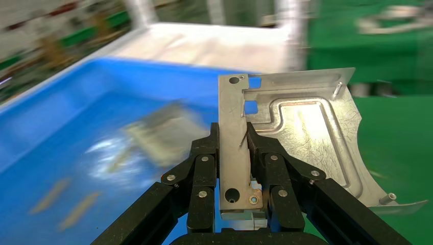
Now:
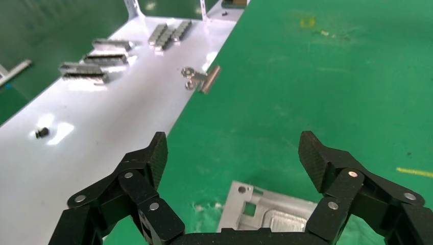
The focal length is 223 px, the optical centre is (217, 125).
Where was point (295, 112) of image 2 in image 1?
out of view
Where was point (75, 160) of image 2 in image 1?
out of view
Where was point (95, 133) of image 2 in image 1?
out of view
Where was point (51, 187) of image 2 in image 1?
out of view
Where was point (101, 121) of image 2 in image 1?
out of view
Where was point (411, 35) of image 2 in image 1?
out of view
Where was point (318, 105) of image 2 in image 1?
out of view
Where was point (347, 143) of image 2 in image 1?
out of view
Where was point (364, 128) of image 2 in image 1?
out of view
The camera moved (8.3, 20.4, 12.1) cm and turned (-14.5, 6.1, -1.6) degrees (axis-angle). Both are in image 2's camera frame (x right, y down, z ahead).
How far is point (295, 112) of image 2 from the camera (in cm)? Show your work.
Same point in image 1: out of view, so can't triangulate
Depth ~ 32.5 cm
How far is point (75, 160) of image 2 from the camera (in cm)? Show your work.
Same point in image 1: out of view, so can't triangulate
Depth ~ 40.6 cm
